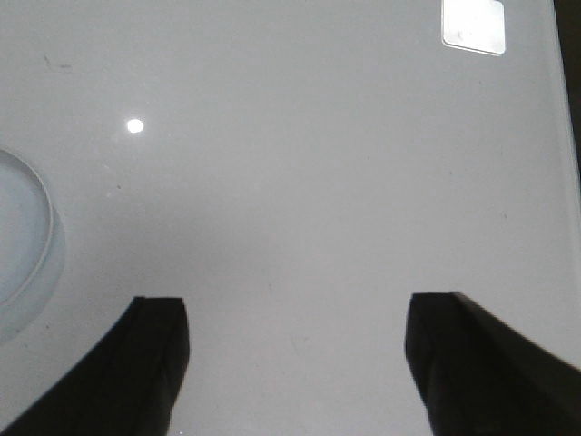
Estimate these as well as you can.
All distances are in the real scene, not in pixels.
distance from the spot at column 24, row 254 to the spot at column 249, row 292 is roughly 21.0 cm
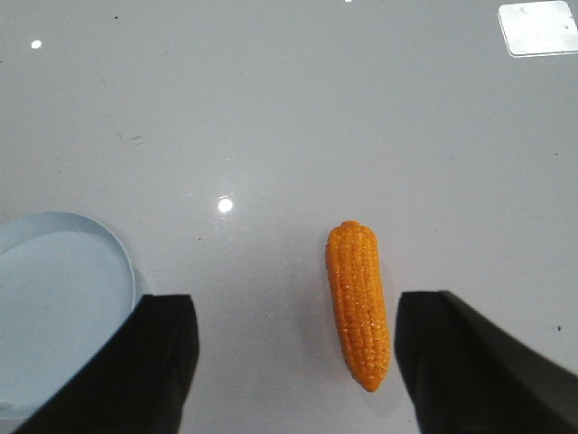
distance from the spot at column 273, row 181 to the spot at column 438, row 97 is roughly 20.9 cm
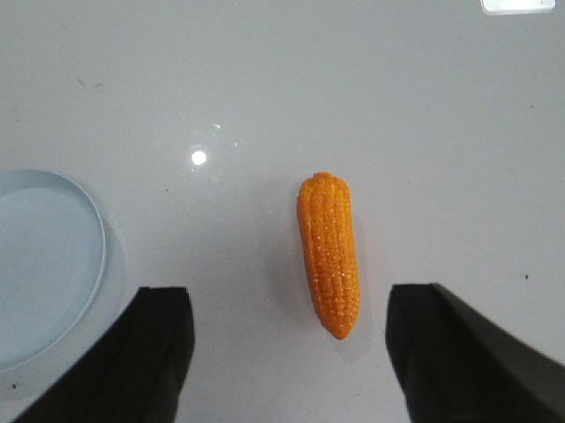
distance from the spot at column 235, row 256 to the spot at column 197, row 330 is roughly 6.9 cm
